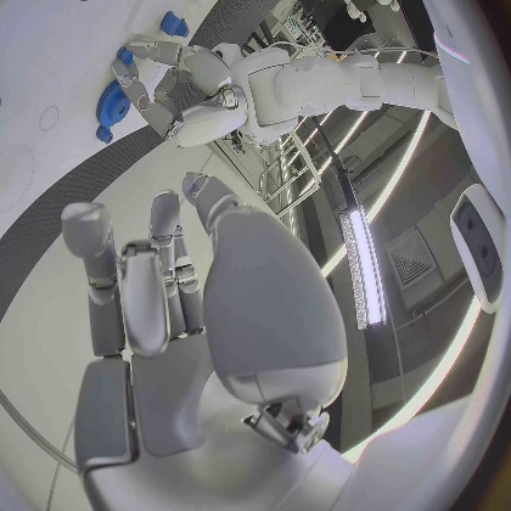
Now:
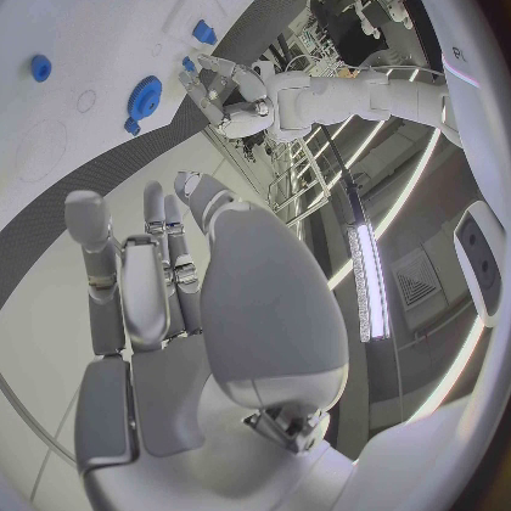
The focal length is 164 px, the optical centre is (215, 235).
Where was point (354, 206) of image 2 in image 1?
[346, 192]
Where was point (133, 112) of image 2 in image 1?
[103, 120]
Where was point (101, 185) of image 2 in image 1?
[80, 197]
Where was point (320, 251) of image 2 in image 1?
[314, 237]
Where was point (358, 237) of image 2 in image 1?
[351, 224]
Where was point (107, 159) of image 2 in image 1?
[83, 171]
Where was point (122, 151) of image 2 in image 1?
[98, 160]
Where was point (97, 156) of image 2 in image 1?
[71, 170]
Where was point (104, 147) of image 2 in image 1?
[76, 160]
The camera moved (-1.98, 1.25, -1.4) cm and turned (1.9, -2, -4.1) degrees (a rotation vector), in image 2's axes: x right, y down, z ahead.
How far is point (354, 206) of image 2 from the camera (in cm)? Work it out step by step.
Match in image 1: (346, 192)
Lens distortion: too large to triangulate
Depth by eye ~ 54.4 cm
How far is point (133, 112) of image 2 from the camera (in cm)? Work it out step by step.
Match in image 1: (103, 120)
Lens distortion: too large to triangulate
Depth by eye ~ 19.7 cm
